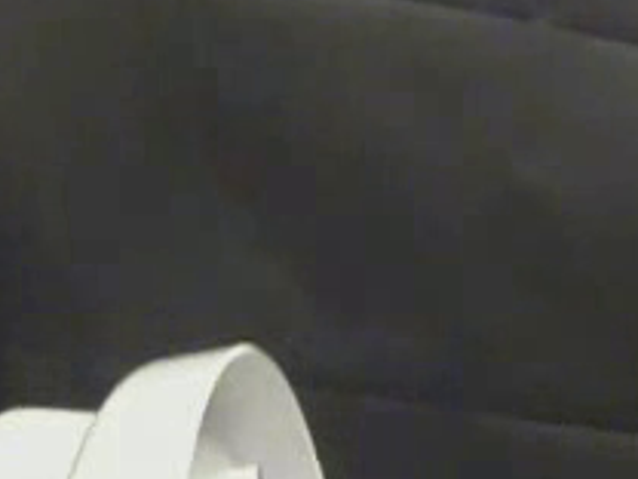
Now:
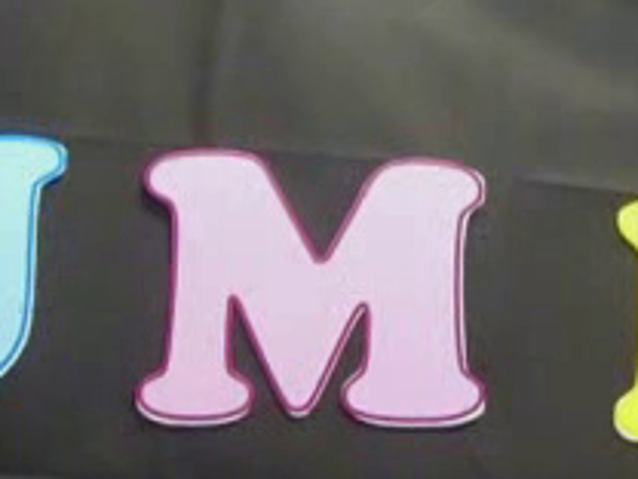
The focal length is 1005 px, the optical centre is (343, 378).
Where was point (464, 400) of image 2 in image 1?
out of view
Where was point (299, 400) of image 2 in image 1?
out of view
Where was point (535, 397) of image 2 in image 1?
out of view
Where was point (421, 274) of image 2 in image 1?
out of view
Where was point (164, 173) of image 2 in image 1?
out of view
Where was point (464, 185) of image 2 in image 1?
out of view
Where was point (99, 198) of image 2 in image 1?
out of view
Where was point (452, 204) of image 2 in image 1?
out of view
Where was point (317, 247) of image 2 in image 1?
out of view
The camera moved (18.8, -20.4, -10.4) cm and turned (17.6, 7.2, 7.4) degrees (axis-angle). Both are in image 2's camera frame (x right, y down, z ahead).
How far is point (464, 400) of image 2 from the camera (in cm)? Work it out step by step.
Same point in image 1: out of view, so can't triangulate
Estimated depth ~ 99.4 cm
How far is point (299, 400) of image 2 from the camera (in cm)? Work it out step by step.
Same point in image 1: out of view, so can't triangulate
Estimated depth ~ 96.7 cm
